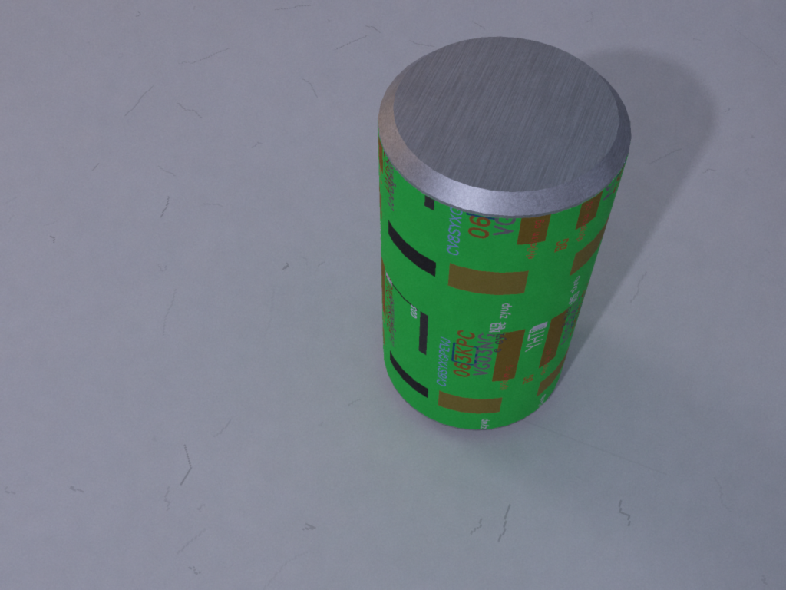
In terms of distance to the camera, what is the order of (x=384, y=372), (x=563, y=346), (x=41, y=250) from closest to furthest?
(x=563, y=346)
(x=384, y=372)
(x=41, y=250)

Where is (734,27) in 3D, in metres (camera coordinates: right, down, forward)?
(0.172, -0.135, 0.432)

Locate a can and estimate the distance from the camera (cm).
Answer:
[491,222], 20.8 cm

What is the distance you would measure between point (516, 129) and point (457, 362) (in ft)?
0.259

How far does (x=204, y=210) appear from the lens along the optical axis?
0.363 metres

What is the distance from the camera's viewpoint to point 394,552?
0.278 metres

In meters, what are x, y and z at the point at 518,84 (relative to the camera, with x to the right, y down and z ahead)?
(0.033, -0.055, 0.227)

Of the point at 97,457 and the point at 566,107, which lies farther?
the point at 97,457

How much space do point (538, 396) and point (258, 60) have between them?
0.227 meters

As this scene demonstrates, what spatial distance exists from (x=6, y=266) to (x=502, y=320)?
214mm

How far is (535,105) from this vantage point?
0.728 feet

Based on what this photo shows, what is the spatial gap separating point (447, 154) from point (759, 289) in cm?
18.5

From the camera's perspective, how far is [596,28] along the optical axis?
17.03 inches

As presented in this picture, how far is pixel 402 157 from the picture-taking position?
0.702 feet

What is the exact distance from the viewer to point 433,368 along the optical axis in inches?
10.73

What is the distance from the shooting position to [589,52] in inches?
16.59

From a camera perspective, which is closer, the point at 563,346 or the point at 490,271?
the point at 490,271

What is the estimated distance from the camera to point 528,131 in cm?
21.6
